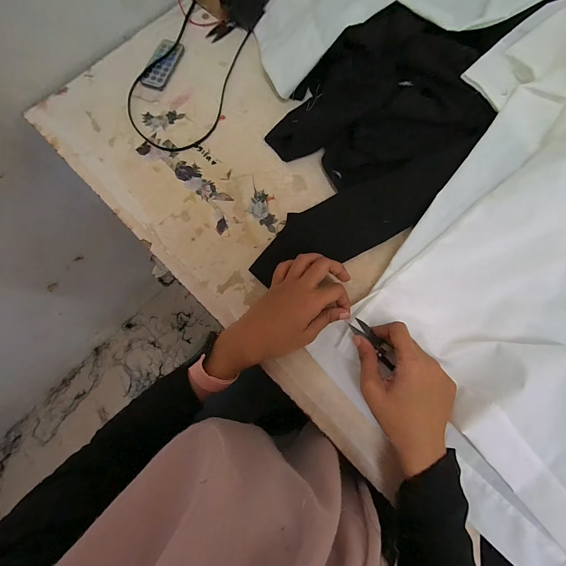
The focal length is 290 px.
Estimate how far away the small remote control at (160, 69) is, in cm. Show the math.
Opposite edges: (173, 42), (149, 88)
Actual size across the line of sight: about 7.7 cm
Size in pixels = sqrt((173 - 149)^2 + (88 - 42)^2) = 52 px
Distance from the camera = focal length * actual size / size in pixels = 290 * 7.7 / 52 = 42.9 cm
